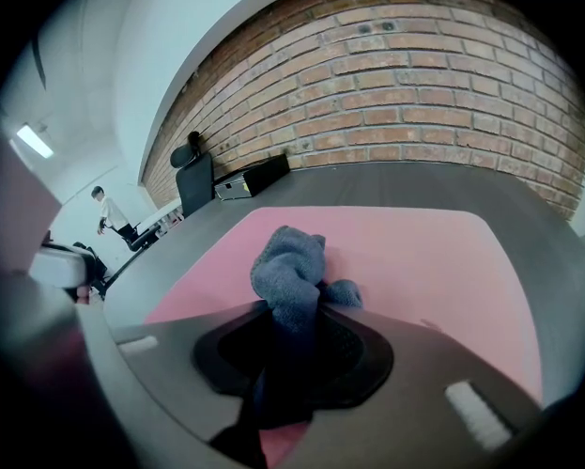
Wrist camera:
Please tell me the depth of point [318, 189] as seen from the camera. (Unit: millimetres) 339
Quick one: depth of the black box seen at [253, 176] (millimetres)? 427
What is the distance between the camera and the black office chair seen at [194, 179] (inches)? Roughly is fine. 30
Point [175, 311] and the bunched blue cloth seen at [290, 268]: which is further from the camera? point [175, 311]
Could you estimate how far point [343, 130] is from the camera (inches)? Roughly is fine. 16
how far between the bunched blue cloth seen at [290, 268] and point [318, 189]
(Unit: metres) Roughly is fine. 0.28
